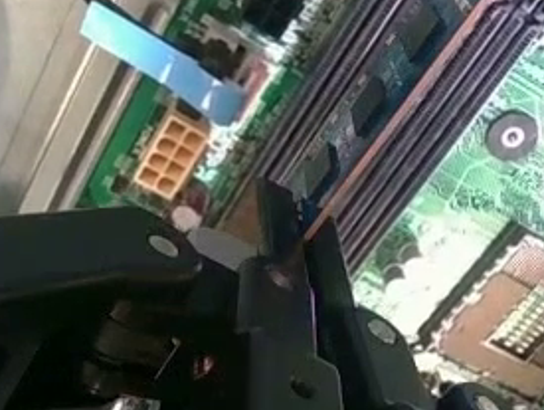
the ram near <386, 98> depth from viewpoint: 17.2 centimetres
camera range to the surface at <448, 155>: 18.4 centimetres
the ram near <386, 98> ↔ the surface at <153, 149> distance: 5.2 centimetres
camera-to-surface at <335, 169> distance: 18.0 centimetres
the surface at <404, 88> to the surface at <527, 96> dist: 3.0 centimetres
